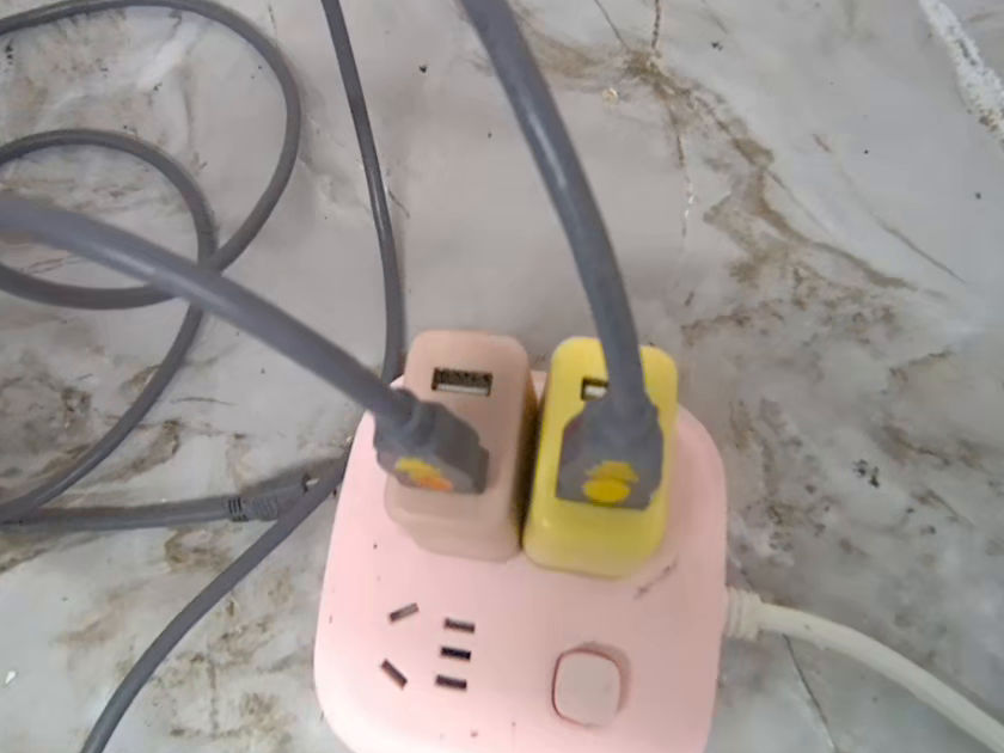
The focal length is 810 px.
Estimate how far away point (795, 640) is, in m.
0.213
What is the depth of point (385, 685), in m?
0.195
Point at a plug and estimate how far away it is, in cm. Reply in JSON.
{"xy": [469, 368], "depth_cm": 16.7}
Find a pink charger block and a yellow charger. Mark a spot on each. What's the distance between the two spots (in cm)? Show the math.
Pink charger block: at (516, 683), depth ≈ 19.2 cm
Yellow charger: at (597, 538), depth ≈ 15.6 cm
Offset across the image ≈ 3.9 cm
Depth offset = 19.2 - 15.6 = 3.6 cm
Total distance = sqrt(offset across the image^2 + depth offset^2) = sqrt(3.9^2 + 3.6^2) = 5.3 cm
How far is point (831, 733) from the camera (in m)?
0.206
